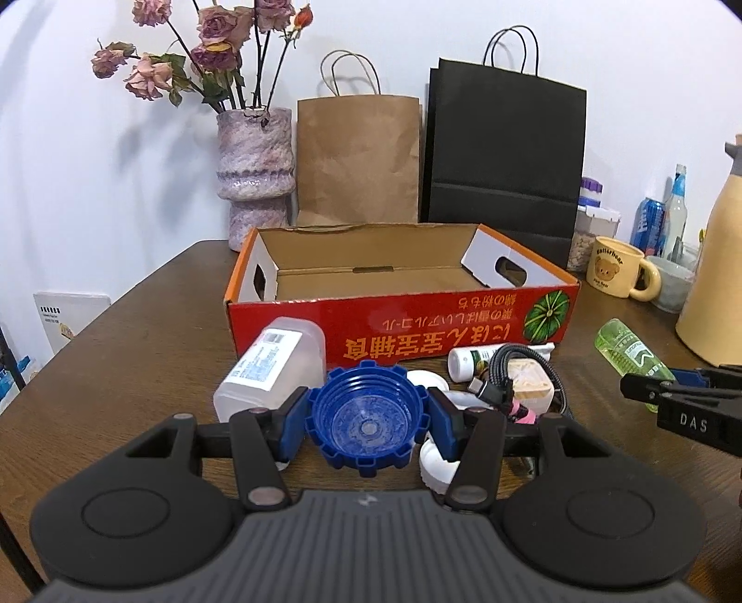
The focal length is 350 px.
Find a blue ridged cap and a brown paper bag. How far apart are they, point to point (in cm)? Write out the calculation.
Blue ridged cap: at (367, 417), depth ≈ 14.3 cm
Brown paper bag: at (356, 145), depth ≈ 51.5 cm
Difference across the image ≈ 31.1 cm
Depth difference = 51.5 - 14.3 = 37.2 cm
Straight-line distance = √(difference across the image² + depth difference²) = √(31.1² + 37.2²) = 48.5 cm
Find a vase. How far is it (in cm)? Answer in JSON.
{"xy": [256, 156], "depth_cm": 46.9}
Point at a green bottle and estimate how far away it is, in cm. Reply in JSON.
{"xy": [617, 342], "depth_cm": 22.4}
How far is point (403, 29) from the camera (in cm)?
46.3
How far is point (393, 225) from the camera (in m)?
0.471
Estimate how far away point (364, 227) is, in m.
0.465
